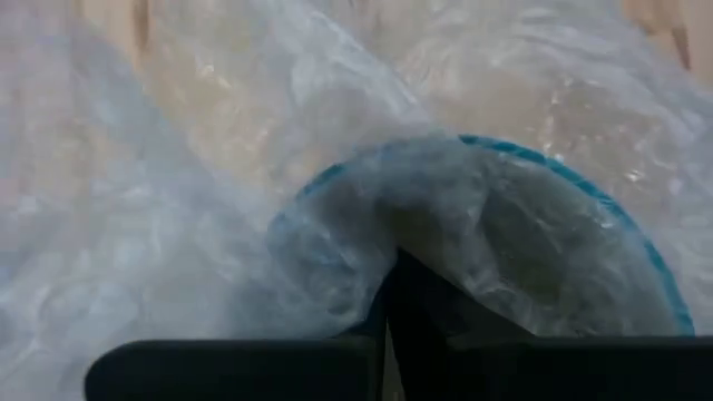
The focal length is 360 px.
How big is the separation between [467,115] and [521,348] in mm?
138

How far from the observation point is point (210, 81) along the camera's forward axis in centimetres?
17.4

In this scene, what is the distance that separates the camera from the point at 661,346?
0.113 ft

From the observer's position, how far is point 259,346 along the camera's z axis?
0.112ft

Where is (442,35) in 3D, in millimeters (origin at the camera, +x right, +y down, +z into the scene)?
(40, -76, 165)

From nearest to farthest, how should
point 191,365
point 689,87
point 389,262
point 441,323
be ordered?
point 191,365, point 441,323, point 389,262, point 689,87

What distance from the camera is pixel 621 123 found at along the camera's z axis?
0.490 ft

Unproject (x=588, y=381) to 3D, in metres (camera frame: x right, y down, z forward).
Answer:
(0.023, 0.018, 0.035)

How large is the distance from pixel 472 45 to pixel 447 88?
2.3cm

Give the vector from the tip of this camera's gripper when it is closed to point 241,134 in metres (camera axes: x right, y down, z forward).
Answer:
(-0.065, -0.050, 0.061)

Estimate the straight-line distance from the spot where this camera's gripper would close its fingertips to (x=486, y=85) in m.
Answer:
0.099

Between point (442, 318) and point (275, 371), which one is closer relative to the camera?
point (275, 371)

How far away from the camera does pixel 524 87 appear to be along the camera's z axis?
158 mm

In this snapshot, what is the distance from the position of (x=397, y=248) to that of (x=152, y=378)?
0.073 m

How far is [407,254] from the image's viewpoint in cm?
9.5

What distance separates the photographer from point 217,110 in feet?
0.567

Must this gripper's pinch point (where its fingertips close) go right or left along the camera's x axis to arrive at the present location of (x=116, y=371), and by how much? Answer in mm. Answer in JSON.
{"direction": "left", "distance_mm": 34}

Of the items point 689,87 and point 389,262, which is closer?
point 389,262

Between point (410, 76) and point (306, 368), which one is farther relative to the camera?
point (410, 76)

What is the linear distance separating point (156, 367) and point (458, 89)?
15.8 cm

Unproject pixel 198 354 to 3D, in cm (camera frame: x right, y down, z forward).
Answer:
(-1.5, 1.4, 3.4)

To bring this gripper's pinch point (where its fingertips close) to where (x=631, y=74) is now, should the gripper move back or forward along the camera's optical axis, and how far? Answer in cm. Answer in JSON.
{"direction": "forward", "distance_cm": 4.3}

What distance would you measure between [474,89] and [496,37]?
0.086ft

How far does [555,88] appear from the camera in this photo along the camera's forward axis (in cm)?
15.5

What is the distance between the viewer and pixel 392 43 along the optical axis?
0.166m

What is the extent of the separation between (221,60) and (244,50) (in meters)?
0.013

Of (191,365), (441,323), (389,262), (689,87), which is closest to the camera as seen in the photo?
(191,365)
